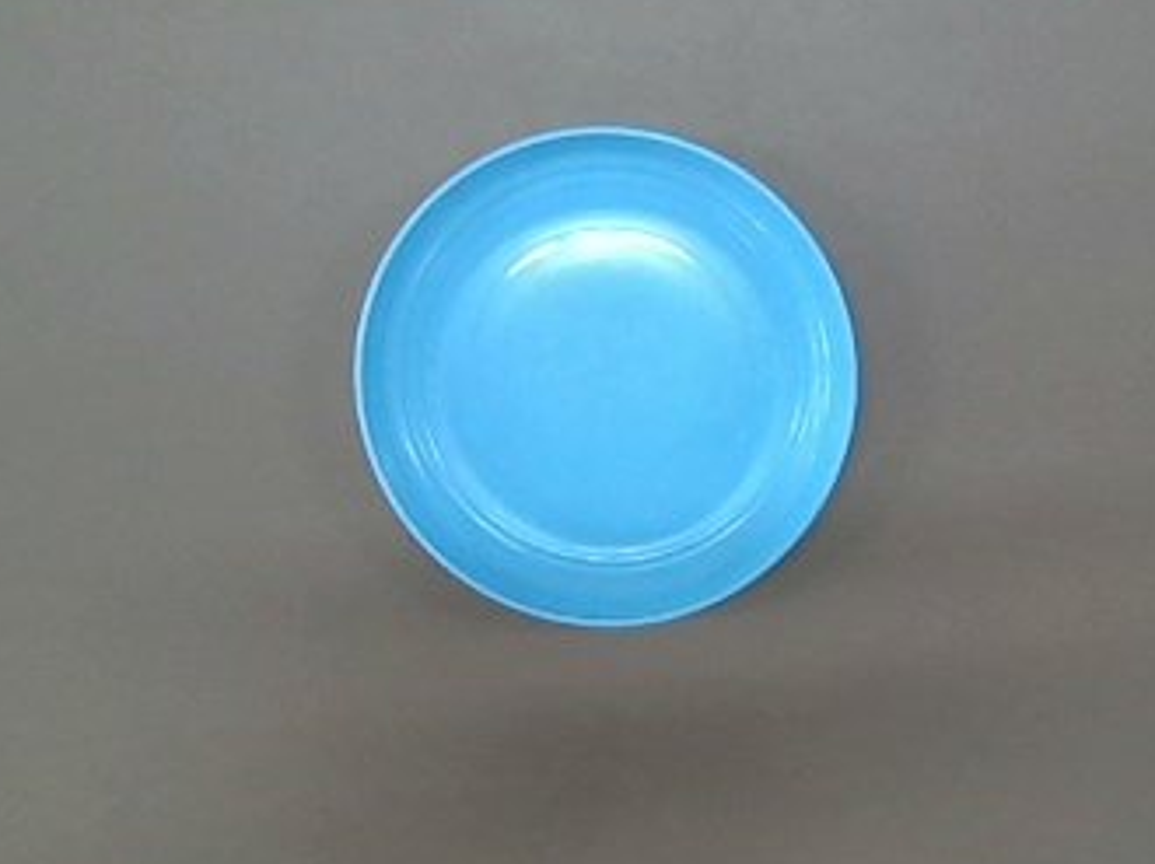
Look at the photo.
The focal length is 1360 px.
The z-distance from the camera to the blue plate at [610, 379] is 55 centimetres.
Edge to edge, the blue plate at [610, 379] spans 20 centimetres.
